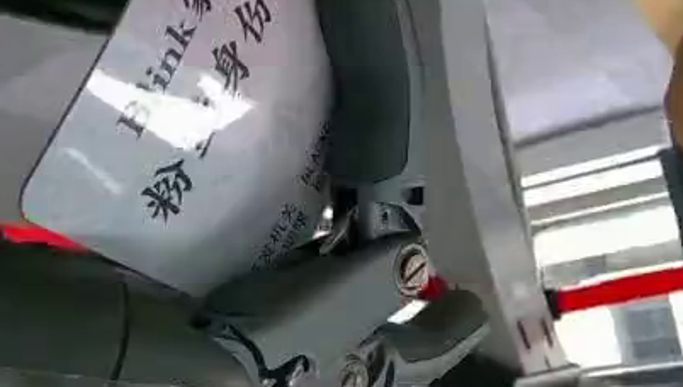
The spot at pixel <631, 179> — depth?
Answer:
3.28 meters
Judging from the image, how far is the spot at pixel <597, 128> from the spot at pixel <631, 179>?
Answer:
0.27 meters
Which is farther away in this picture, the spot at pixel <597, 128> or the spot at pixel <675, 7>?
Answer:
the spot at pixel <597, 128>
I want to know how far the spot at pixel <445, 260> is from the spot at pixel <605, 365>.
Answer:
2.38 meters
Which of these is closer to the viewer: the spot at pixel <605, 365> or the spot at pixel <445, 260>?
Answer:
the spot at pixel <445, 260>
